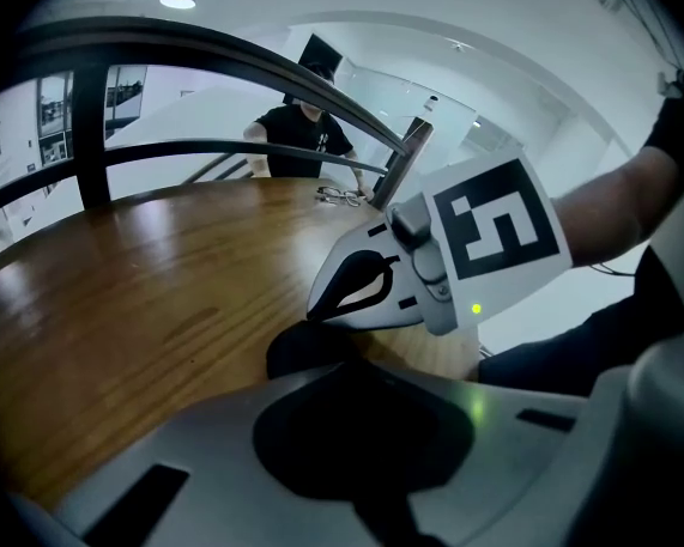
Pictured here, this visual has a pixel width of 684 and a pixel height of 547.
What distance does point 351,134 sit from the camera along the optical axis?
9.958 feet

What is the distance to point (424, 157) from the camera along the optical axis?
2.653 metres

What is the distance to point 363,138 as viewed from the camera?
2.963m

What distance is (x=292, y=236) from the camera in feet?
0.923

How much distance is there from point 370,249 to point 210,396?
16.8 cm

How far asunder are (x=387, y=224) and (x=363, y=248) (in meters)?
0.028

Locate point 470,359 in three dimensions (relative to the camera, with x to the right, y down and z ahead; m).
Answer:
(0.210, 0.144, 0.242)

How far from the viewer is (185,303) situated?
139 mm

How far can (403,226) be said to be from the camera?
0.111m

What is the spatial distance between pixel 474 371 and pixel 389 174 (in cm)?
139.0

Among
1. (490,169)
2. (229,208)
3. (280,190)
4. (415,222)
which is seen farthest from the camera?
(280,190)

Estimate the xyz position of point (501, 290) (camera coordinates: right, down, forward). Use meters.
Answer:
(0.076, 0.008, 0.068)

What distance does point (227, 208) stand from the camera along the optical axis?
26.2cm

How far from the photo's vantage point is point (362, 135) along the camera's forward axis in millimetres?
2957

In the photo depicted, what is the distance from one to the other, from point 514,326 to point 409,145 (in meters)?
1.825

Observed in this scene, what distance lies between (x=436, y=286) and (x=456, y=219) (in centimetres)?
4.9

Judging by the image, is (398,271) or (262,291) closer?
(398,271)

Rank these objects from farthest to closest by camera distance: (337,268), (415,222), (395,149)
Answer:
1. (395,149)
2. (337,268)
3. (415,222)

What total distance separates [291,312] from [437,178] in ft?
0.568

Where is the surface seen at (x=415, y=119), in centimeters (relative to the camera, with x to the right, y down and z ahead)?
(54.9, -120.0, 107.4)

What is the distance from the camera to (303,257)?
9.98 inches

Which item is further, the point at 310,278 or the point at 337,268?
the point at 310,278
